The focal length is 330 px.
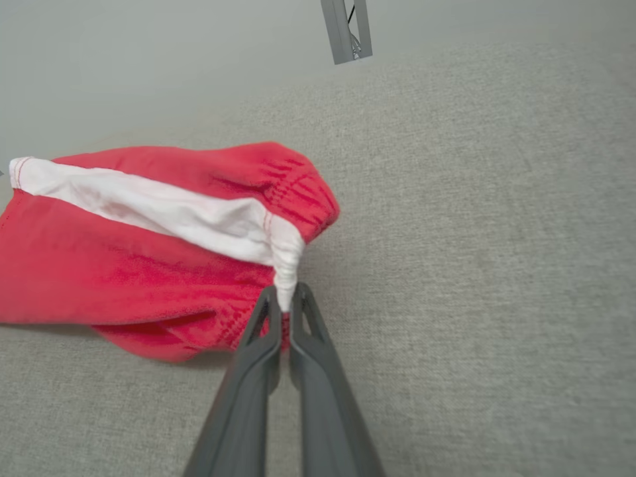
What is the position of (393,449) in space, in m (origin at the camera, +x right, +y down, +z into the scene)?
(0.024, 0.068, 0.103)

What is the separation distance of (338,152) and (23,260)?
0.22 metres

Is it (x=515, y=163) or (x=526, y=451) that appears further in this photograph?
(x=515, y=163)

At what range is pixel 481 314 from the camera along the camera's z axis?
124mm

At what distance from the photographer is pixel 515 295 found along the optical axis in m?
0.12

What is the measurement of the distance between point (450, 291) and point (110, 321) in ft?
0.48

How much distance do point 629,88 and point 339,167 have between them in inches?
6.21

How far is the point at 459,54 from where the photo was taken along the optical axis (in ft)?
0.89

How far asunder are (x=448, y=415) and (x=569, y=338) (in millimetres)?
48

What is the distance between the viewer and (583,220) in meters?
0.14

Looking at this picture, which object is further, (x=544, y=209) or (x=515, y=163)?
(x=515, y=163)

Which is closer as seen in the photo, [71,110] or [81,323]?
[81,323]

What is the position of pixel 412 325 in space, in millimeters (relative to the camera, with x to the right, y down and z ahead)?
(35, 33, 126)

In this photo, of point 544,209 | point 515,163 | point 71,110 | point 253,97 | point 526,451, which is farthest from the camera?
point 71,110

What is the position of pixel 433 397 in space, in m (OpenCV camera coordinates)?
(0.038, 0.053, 0.110)

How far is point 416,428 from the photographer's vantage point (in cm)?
10.5

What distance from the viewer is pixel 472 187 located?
0.537ft

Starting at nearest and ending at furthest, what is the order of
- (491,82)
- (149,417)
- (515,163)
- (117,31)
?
(149,417) → (515,163) → (491,82) → (117,31)

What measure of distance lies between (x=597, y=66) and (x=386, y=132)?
128 millimetres

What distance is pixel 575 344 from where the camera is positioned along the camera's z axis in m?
0.11

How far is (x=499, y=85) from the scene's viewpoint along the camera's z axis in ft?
0.72

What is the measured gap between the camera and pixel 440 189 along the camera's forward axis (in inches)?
6.60

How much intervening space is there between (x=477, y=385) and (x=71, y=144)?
0.99 m
